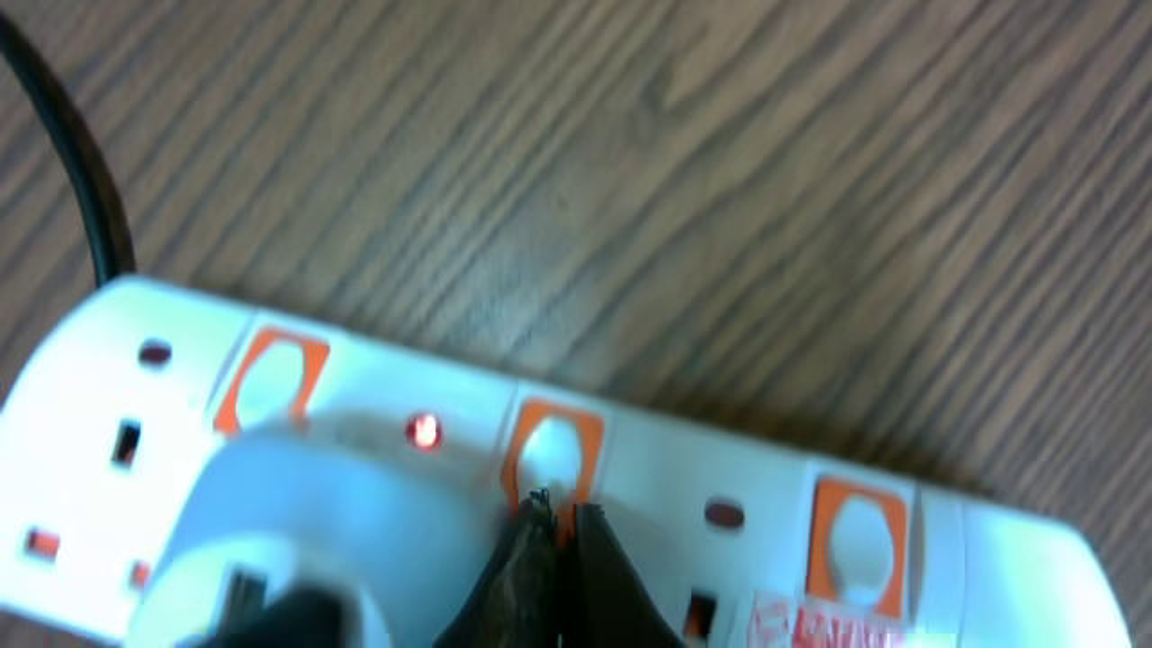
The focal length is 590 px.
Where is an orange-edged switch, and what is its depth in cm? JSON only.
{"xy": [857, 546], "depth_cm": 9.7}
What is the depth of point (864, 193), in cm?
12.6
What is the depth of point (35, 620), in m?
0.13
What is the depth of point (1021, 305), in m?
0.12
